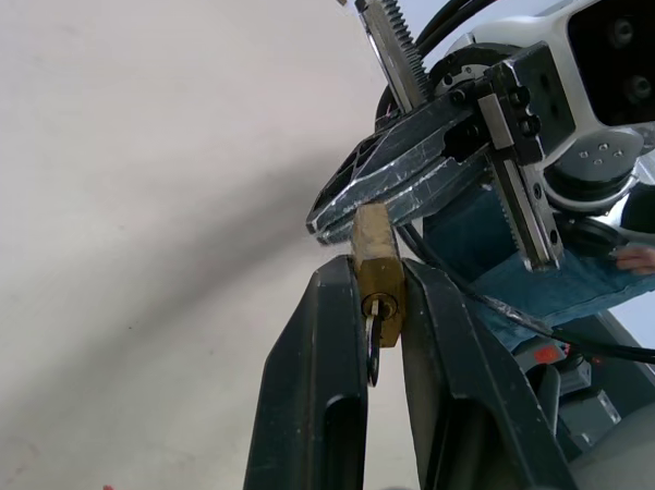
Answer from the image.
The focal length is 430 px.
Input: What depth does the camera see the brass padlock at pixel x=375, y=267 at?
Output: Its depth is about 9.0 centimetres.
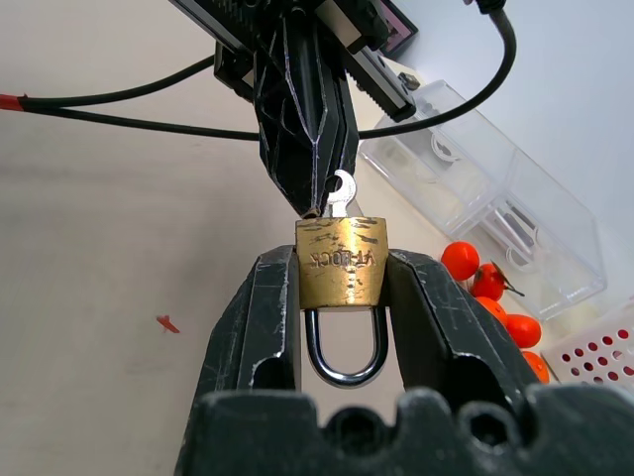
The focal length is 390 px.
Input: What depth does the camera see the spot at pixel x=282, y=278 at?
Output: Its depth is about 8.3 centimetres.
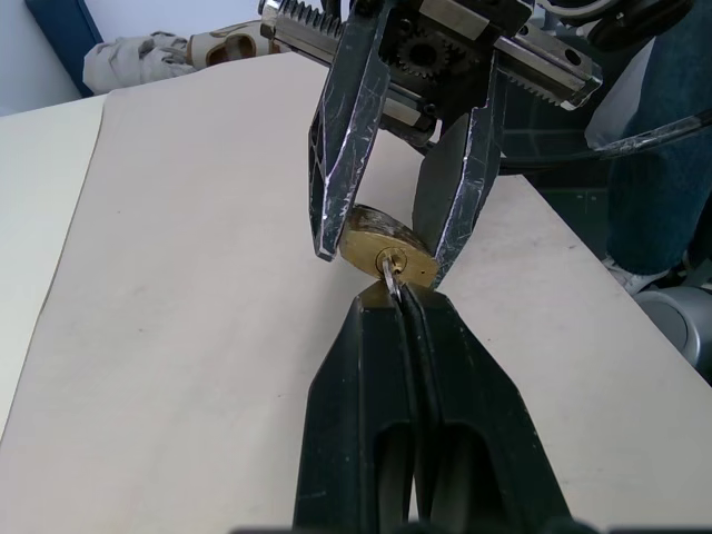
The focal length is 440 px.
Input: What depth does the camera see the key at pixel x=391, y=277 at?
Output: Its depth is about 9.2 centimetres.
